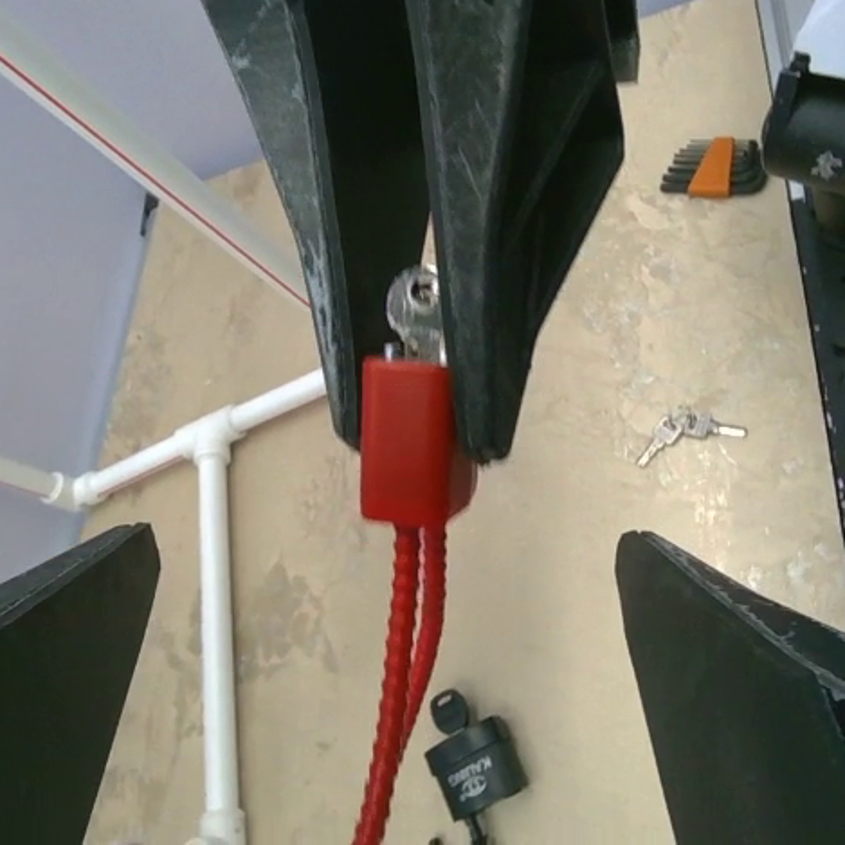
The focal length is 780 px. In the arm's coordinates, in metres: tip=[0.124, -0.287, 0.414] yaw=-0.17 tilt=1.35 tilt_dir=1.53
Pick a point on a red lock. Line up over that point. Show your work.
Red lock: at (415, 467)
Where the gripper would land: (383, 546)
Offset right in the image ≈ 0.014 m
Offset up in the image ≈ 0.008 m
Image right, in the arm's axes = (cos(yaw), sin(yaw)) = (cos(-0.17), sin(-0.17)) = (0.986, -0.169)
Image up, in the arm's axes = (-sin(yaw), cos(yaw)) = (0.169, 0.986)
Move = offset right × image right + offset up × image up = 0.014 × (0.986, -0.169) + 0.008 × (0.169, 0.986) = (0.015, 0.006) m
Goal = tip + move = (0.124, -0.287) + (0.015, 0.006) = (0.139, -0.281) m
Length of the move = √(0.015² + 0.006²) = 0.016 m
Lined up to begin with (within 0.02 m)? 0.016 < 0.02, so yes
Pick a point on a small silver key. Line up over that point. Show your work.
Small silver key: at (669, 429)
Where the gripper would land: (383, 546)
Offset right in the image ≈ -0.015 m (as if seen from straight overhead; perspective puts the point's pixel right of the landing spot)
Offset up in the image ≈ 0.197 m
Image right, in the arm's axes = (cos(yaw), sin(yaw)) = (cos(-0.17), sin(-0.17)) = (0.986, -0.169)
Image up, in the arm's axes = (-sin(yaw), cos(yaw)) = (0.169, 0.986)
Move = offset right × image right + offset up × image up = -0.015 × (0.986, -0.169) + 0.197 × (0.169, 0.986) = (0.019, 0.197) m
Goal = tip + move = (0.124, -0.287) + (0.019, 0.197) = (0.143, -0.090) m
Length of the move = √(0.019² + 0.197²) = 0.198 m
Lined up to begin with (within 0.02 m)? 0.198 ≥ 0.02, so no
